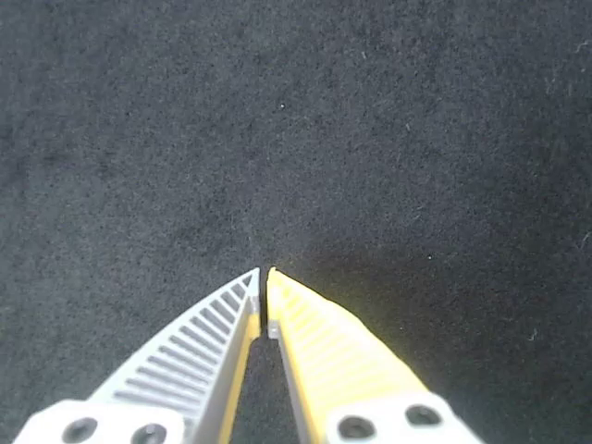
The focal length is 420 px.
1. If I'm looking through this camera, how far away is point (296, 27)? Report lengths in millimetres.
151 mm
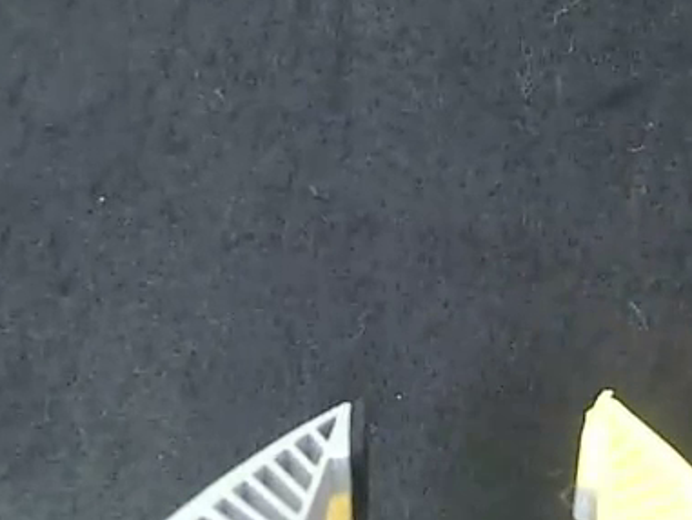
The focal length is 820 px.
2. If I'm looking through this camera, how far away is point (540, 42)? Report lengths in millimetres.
184 mm
